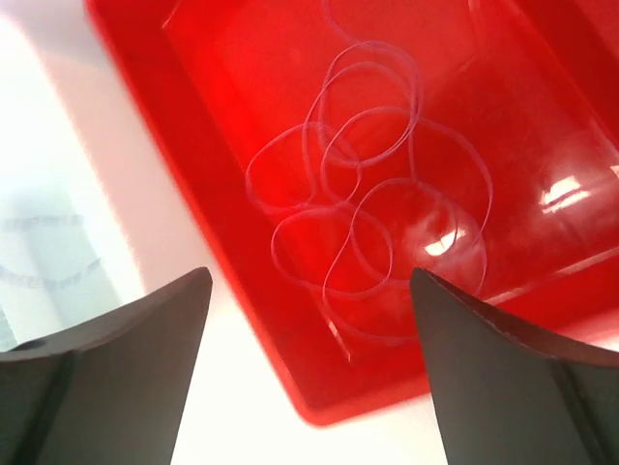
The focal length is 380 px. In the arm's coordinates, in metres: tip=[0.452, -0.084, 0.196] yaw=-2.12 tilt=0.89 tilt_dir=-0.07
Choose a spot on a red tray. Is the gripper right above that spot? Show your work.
Red tray: pixel (520, 73)
Spot straight below the gripper: (418, 235)
Offset right in the picture: about 0.067 m
Offset up in the picture: about 0.113 m
Picture right, in the arm's axes = (cos(yaw), sin(yaw)) = (cos(-2.12), sin(-2.12)) = (-0.522, -0.853)
Picture up, in the arm's axes = (-sin(yaw), cos(yaw)) = (0.853, -0.522)
Move = offset right * picture right + offset up * picture up = 0.067 * (-0.522, -0.853) + 0.113 * (0.853, -0.522) = (0.061, -0.116) m
Target = tip + move = (0.452, -0.084) + (0.061, -0.116) = (0.513, -0.200) m
Length of the move = sqrt(0.061^2 + (-0.116)^2) = 0.131 m
Lined up (within 0.02 m)? 0.131 >= 0.02, so no
